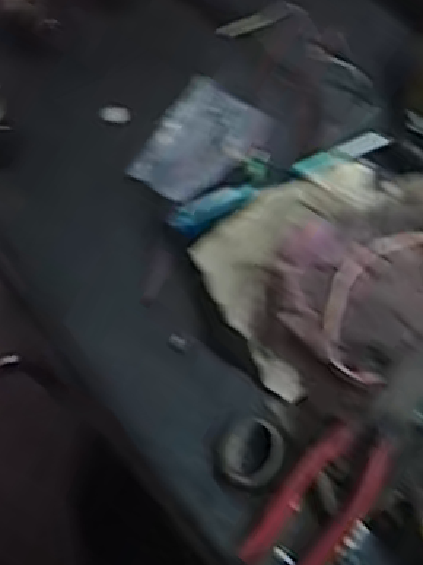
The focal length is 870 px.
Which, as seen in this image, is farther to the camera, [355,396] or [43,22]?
[43,22]

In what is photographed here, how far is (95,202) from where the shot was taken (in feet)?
2.595

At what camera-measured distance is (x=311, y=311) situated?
1.981 ft

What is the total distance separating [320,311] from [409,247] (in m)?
0.076

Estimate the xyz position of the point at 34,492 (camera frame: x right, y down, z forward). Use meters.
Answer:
(-0.294, 0.346, 1.483)

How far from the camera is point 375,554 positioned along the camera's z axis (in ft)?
2.046

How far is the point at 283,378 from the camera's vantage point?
65.5 centimetres

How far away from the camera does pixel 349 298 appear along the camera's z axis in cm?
59.8

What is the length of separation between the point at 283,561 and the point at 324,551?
0.030 m

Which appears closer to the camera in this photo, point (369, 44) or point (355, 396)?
point (355, 396)

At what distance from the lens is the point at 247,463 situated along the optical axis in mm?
635

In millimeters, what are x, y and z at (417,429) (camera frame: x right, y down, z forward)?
(139, 99, 596)

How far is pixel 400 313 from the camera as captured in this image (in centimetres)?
61.1

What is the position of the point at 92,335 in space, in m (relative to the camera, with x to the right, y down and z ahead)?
(-0.094, 0.041, 0.697)

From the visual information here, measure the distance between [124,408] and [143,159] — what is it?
198mm

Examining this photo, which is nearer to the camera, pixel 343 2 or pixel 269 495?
pixel 269 495

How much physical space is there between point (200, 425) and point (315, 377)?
96 mm

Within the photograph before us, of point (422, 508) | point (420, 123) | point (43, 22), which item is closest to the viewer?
point (422, 508)

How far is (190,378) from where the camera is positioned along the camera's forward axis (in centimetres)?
66.7

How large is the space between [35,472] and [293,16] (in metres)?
0.998

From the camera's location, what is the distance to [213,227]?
662 millimetres

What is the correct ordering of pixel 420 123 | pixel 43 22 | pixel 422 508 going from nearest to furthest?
pixel 422 508
pixel 420 123
pixel 43 22

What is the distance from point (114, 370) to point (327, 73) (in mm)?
296
